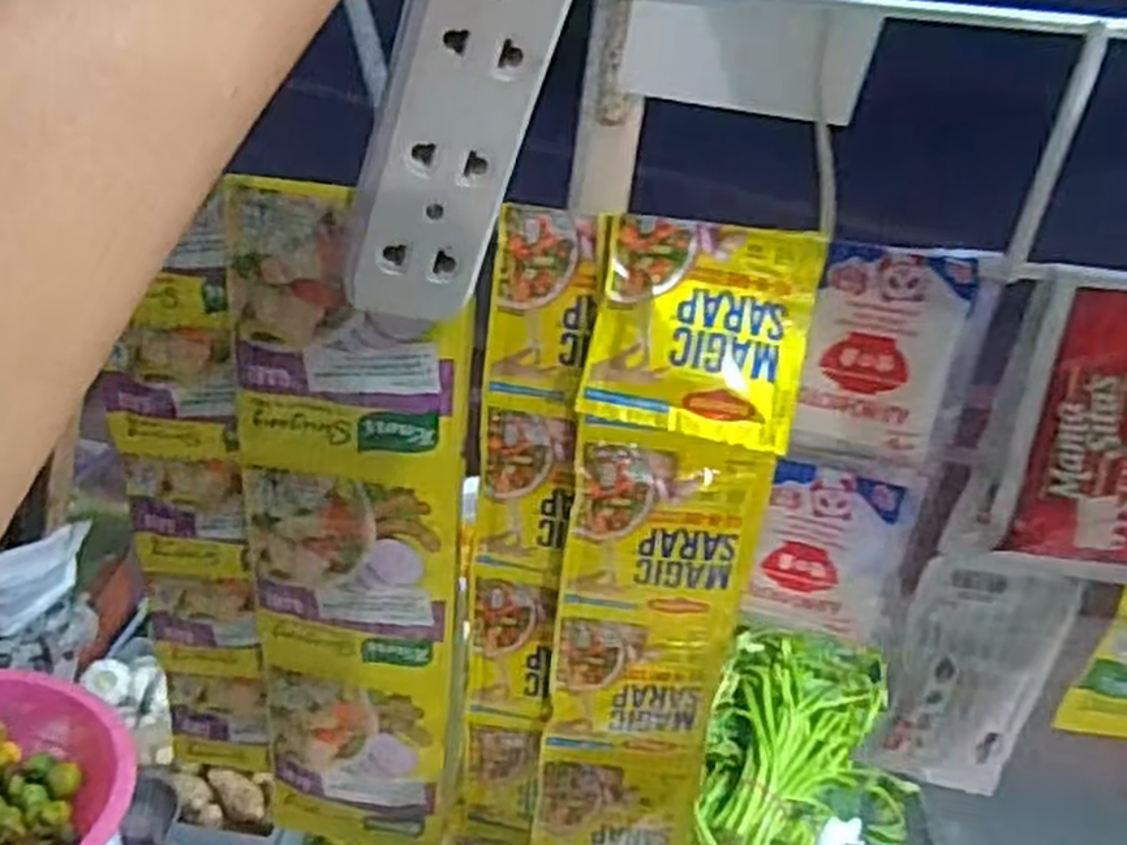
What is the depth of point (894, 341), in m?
0.33
